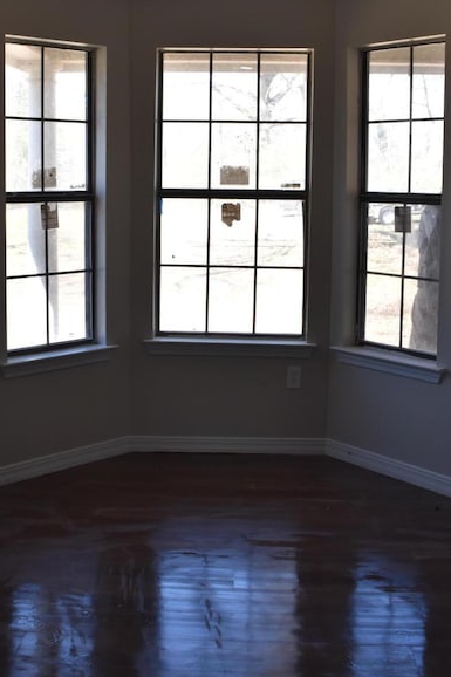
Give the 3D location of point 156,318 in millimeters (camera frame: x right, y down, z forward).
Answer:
(-394, -119, 4990)

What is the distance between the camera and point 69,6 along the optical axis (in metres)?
4.38

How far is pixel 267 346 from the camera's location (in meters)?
4.91

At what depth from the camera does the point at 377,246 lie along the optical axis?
4754 mm

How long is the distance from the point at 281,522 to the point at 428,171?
1.89 meters

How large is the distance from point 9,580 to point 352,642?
1318mm

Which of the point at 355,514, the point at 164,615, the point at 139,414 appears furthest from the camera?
the point at 139,414

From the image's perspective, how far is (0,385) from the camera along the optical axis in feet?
14.5

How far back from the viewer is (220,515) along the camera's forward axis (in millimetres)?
4158

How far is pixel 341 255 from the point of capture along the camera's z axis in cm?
484

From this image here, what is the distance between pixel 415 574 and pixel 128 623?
1183 millimetres

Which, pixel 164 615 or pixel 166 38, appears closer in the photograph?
pixel 164 615

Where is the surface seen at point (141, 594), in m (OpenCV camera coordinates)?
(-0.32, 0.95, 3.38)

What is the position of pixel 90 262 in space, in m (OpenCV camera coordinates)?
(-0.74, -0.42, 4.81)

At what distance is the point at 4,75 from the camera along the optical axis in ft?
13.8

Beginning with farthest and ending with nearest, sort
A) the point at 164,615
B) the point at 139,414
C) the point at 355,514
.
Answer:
the point at 139,414 > the point at 355,514 > the point at 164,615

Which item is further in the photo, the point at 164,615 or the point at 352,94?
the point at 352,94

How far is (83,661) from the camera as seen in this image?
2932 millimetres

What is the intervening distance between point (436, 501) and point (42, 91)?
9.40 feet

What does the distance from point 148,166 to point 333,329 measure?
137 centimetres

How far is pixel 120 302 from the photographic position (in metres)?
4.86

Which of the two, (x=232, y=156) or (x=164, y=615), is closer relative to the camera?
(x=164, y=615)

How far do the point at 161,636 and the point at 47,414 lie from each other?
1.81 m
